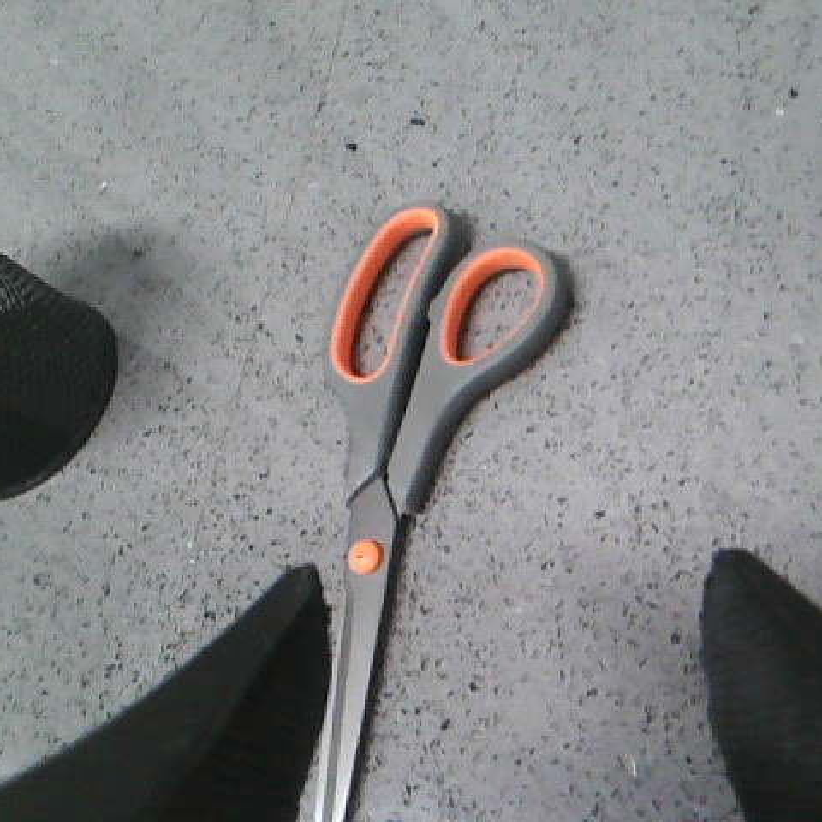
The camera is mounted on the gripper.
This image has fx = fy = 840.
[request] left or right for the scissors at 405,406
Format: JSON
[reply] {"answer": "left"}
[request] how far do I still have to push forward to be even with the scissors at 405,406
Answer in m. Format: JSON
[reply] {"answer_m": 0.145}
